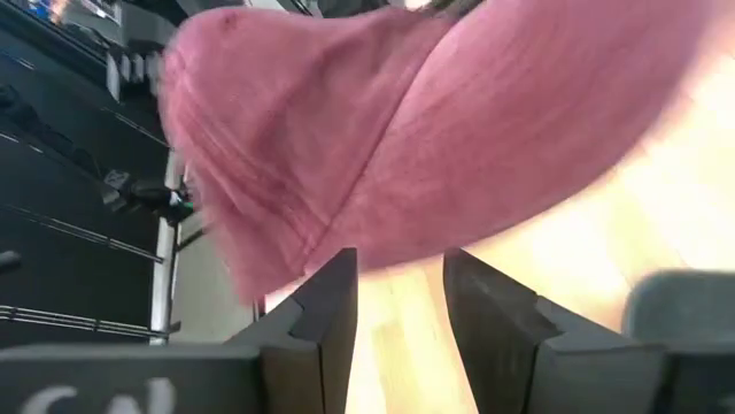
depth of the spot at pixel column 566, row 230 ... 396 mm
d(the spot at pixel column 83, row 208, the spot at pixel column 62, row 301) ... 664 mm
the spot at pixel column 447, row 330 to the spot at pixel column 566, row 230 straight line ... 171 mm
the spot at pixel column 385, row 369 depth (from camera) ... 449 mm
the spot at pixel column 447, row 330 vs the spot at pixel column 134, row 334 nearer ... the spot at pixel column 447, row 330
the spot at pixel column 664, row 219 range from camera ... 350 mm
